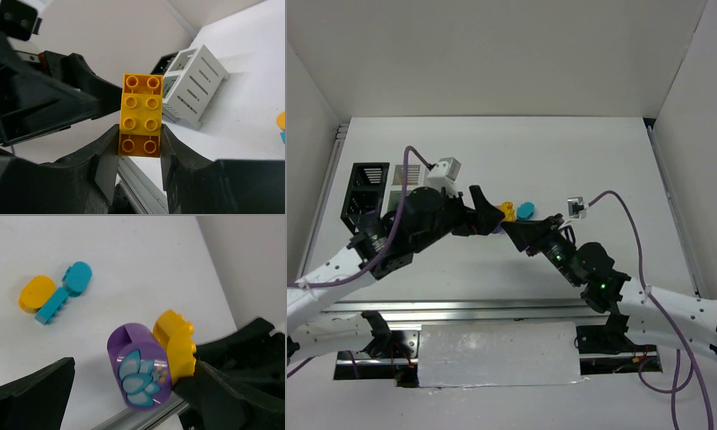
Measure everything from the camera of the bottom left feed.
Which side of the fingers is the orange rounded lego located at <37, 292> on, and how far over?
165 mm left.
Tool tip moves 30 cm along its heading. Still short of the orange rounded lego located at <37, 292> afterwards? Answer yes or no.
No
